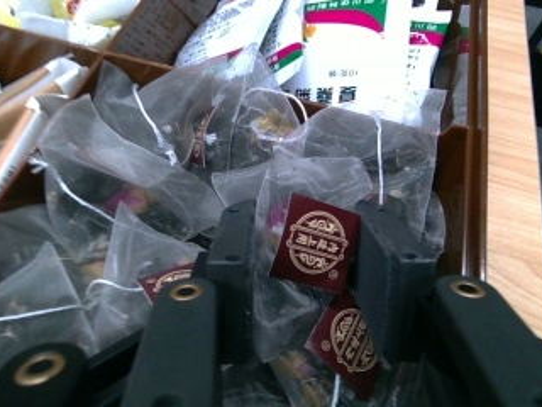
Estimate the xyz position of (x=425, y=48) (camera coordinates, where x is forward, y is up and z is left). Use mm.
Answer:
(158, 67, -67)

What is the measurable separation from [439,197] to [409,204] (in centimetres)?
1.7

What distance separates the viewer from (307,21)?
15.6 centimetres

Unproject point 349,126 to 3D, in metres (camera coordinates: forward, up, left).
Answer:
(0.118, 0.025, -0.025)

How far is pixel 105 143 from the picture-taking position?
10.7cm

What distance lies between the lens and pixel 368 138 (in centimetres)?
11.7

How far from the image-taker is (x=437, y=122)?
0.124 metres

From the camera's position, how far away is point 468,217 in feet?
0.335

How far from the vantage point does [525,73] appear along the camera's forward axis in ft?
0.708

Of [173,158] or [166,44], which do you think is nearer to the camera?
[173,158]

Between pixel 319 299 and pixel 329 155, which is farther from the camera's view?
pixel 329 155

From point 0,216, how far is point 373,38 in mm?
148

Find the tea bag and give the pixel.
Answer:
[298, 255]

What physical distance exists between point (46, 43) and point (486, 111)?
150mm

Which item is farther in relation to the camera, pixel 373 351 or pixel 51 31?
pixel 51 31

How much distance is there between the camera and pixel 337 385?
3.37 inches

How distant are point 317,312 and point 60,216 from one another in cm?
7.9

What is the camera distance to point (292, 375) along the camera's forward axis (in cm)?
8.8
